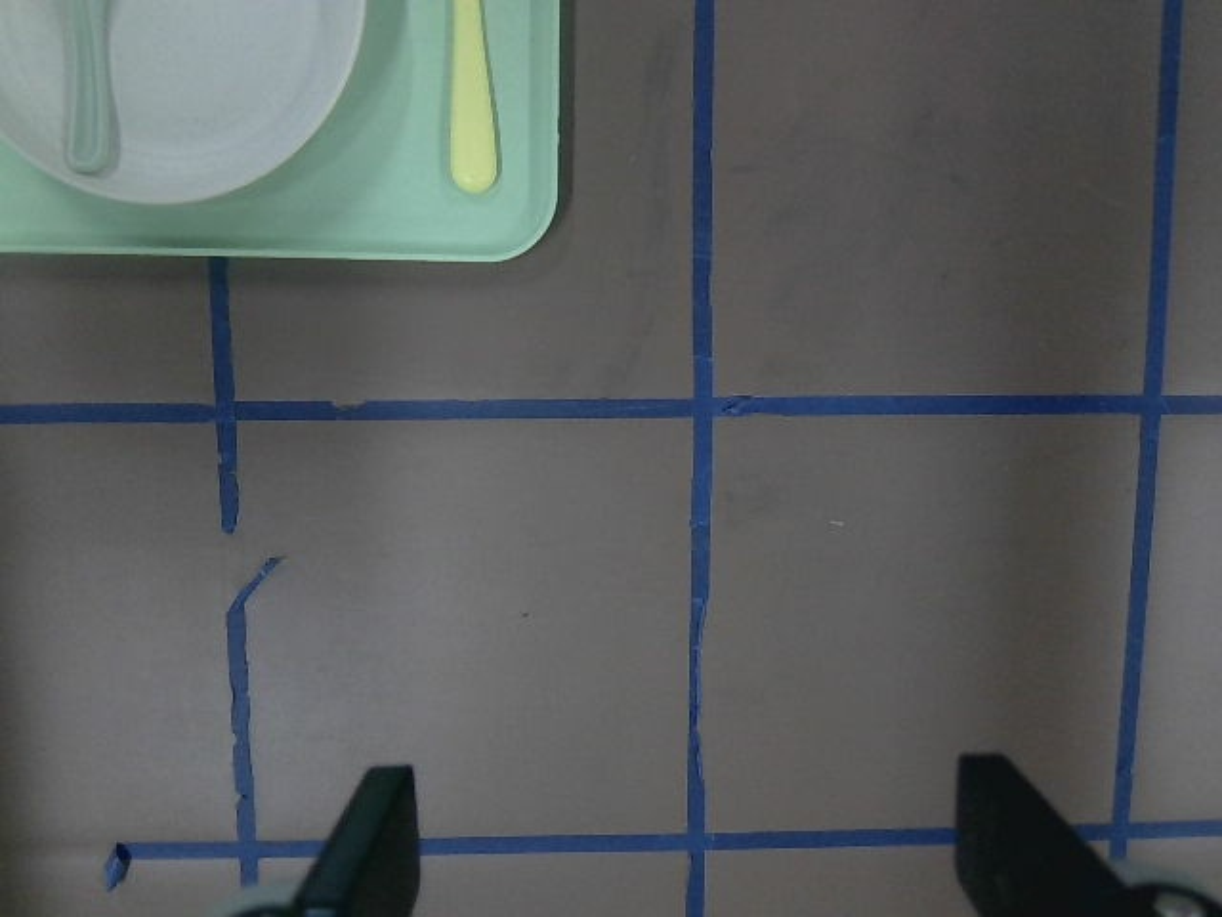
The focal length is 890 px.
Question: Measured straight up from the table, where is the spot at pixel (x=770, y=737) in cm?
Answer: 0.0 centimetres

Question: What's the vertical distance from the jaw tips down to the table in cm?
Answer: 30.6 centimetres

